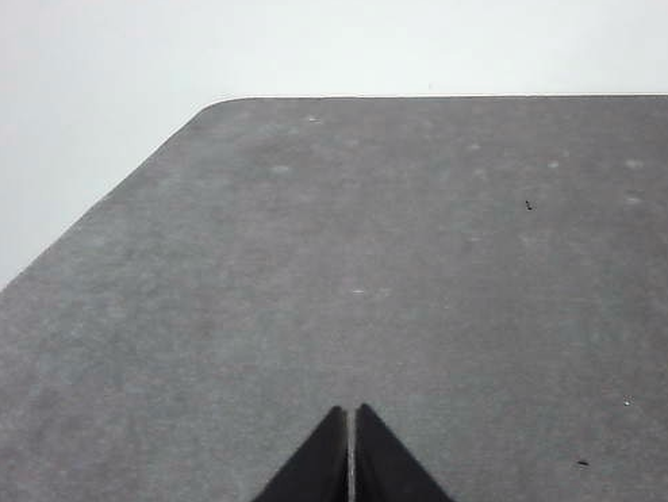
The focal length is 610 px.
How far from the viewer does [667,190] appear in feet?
1.54

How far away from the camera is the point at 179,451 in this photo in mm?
274

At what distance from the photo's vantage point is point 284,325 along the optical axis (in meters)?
0.35

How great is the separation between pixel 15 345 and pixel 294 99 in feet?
1.53

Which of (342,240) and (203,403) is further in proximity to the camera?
(342,240)

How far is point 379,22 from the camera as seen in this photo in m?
0.67

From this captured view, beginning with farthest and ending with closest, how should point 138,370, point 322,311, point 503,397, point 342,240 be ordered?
point 342,240
point 322,311
point 138,370
point 503,397

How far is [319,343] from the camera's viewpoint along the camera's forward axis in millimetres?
334

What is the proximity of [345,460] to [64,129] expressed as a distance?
2.543 ft

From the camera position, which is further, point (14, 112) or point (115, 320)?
point (14, 112)

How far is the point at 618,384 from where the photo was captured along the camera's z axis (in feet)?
0.96

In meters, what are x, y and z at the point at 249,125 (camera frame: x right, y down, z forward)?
(-0.091, -0.136, 0.673)

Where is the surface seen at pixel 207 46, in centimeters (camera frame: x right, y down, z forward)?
(-14.2, -22.9, 70.8)

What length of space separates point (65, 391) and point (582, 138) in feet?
1.58

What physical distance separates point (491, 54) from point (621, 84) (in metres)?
0.14

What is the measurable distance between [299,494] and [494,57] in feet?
2.16

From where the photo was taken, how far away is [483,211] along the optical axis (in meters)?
0.46

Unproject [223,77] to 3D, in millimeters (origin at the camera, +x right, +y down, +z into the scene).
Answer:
(-126, -199, 720)

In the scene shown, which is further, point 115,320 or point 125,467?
point 115,320

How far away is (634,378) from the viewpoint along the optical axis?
0.969 ft

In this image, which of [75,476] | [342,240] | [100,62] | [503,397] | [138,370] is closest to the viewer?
[75,476]

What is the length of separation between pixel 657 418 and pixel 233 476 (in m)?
0.19

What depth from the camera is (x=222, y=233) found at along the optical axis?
452 mm
